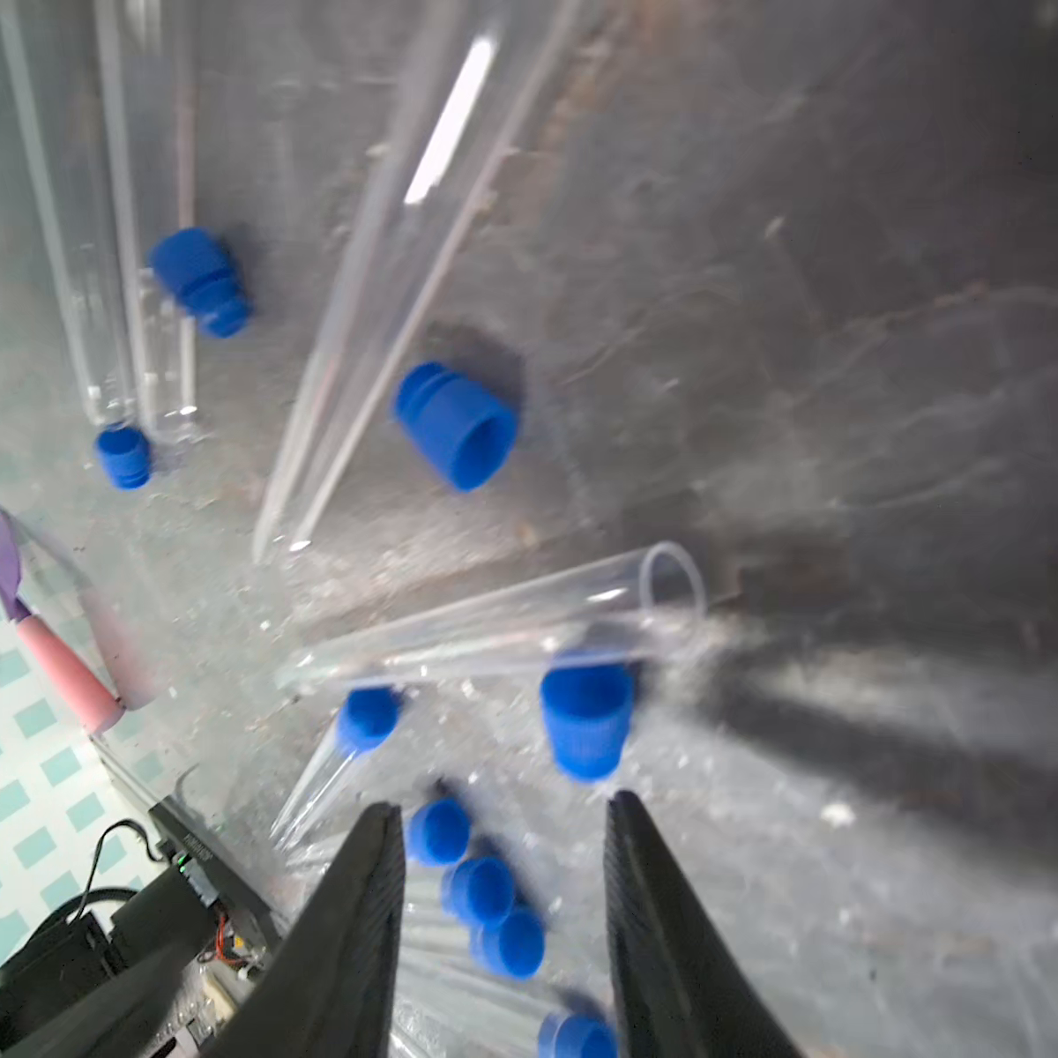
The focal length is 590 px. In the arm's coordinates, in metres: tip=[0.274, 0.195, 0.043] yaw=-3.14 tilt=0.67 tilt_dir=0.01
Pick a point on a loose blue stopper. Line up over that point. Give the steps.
Loose blue stopper: at (584, 718)
Where the gripper would land: (573, 763)
Offset right in the picture ≈ 0.002 m
Offset up in the picture ≈ 0.012 m
Picture right, in the arm's axes = (cos(yaw), sin(yaw)) = (cos(-3.14), sin(-3.14)) = (-1.000, -0.002)
Picture up, in the arm's axes = (-sin(yaw), cos(yaw)) = (0.002, -1.000)
Move = offset right · picture right + offset up · picture up = 0.002 · (-1.000, -0.002) + 0.012 · (0.002, -1.000) = (-0.002, -0.012) m
New position = tip + move = (0.274, 0.195) + (-0.002, -0.012) = (0.272, 0.183) m
Distance to move = √((-0.002)² + (-0.012)²) = 0.012 m
Lined up to begin with (within 0.02 m)? 0.012 < 0.02, so yes
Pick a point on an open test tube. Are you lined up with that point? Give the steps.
Open test tube: at (488, 632)
Where the gripper would land: (573, 763)
Offset right in the picture ≈ -0.031 m
Offset up in the picture ≈ 0.005 m
Picture right, in the arm's axes = (cos(yaw), sin(yaw)) = (cos(-3.14), sin(-3.14)) = (-1.000, -0.002)
Picture up, in the arm's axes = (-sin(yaw), cos(yaw)) = (0.002, -1.000)
Move = offset right · picture right + offset up · picture up = -0.031 · (-1.000, -0.002) + 0.005 · (0.002, -1.000) = (0.031, -0.005) m
New position = tip + move = (0.274, 0.195) + (0.031, -0.005) = (0.305, 0.190) m
Distance to move = √(0.031² + (-0.005)²) = 0.031 m
Lined up (within 0.02 m)? 0.031 ≥ 0.02, so no
